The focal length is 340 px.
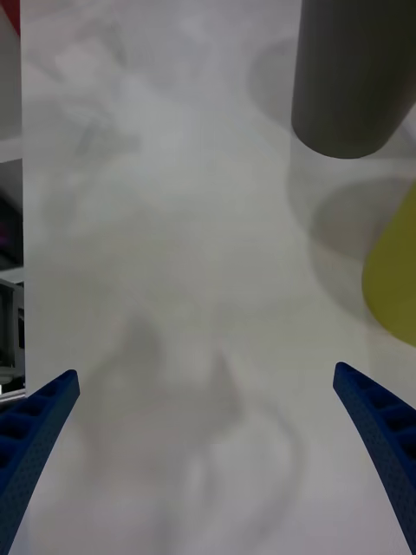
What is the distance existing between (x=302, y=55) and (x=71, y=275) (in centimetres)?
40.8

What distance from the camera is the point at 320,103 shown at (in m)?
0.439

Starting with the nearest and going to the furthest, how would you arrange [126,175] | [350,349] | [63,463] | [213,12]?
[63,463] → [350,349] → [126,175] → [213,12]

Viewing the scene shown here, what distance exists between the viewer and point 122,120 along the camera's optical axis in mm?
550

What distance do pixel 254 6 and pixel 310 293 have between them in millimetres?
587

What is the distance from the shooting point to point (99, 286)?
0.443 metres

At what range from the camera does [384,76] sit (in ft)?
1.228

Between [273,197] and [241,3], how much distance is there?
0.450 m

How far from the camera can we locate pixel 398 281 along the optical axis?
1.129 feet

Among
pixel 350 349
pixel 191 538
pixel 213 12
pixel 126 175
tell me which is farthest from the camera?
pixel 213 12

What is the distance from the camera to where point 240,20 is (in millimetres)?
634

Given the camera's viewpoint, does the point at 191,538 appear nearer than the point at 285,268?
Yes

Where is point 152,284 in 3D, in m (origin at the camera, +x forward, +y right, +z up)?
(0.441, -0.066, -0.006)

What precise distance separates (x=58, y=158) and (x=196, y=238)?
0.865 ft

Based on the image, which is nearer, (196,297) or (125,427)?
(125,427)

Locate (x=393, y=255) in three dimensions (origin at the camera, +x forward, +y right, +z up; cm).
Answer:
(34.0, 19.0, 2.5)

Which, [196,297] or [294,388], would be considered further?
[196,297]

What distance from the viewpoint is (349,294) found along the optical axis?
42.8 cm

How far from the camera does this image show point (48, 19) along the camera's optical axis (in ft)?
2.154

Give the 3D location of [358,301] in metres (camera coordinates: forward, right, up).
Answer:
(0.424, 0.192, -0.027)

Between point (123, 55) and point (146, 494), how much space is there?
0.687 metres

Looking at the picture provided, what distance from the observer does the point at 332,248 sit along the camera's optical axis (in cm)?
45.3

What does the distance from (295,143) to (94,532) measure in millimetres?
558
